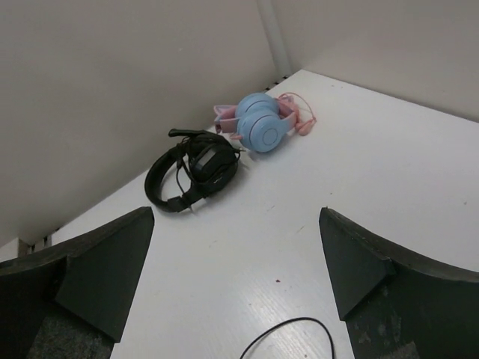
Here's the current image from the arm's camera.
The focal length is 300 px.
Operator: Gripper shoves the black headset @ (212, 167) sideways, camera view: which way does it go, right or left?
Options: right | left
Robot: left
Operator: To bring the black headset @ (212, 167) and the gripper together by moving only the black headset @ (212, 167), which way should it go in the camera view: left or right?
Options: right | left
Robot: right
